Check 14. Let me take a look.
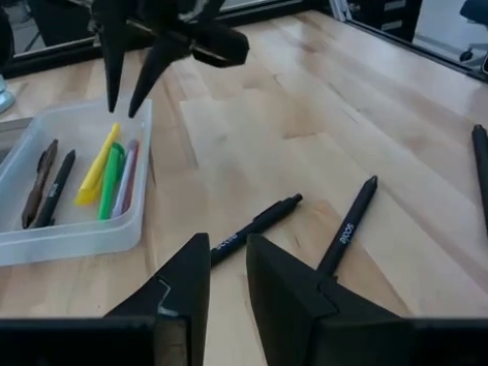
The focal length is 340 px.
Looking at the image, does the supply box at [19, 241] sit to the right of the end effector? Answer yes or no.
no

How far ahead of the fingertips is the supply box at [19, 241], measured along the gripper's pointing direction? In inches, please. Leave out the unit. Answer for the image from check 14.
4.8

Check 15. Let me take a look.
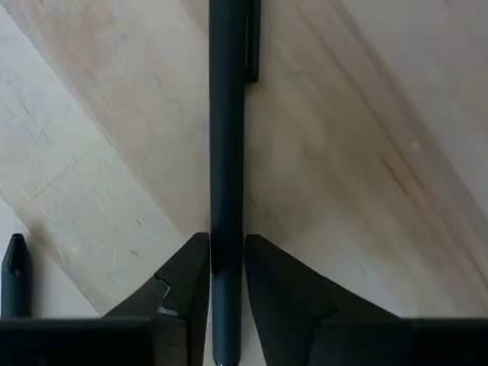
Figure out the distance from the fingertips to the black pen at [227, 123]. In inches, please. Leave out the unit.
1.6

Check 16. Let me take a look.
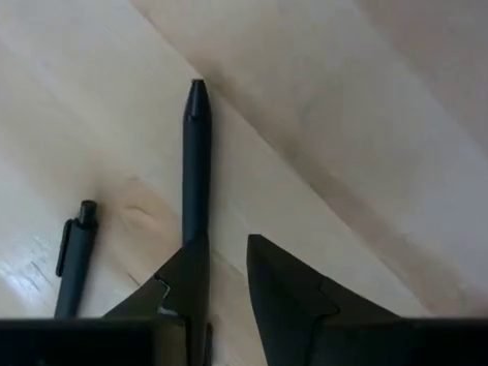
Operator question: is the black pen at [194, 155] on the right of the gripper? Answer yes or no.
no

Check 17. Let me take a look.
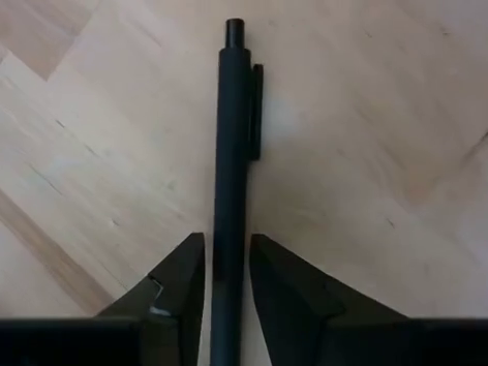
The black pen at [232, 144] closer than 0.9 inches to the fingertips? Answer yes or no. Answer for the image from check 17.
no

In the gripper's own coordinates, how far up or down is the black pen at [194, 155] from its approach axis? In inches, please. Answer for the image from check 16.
up 1.0

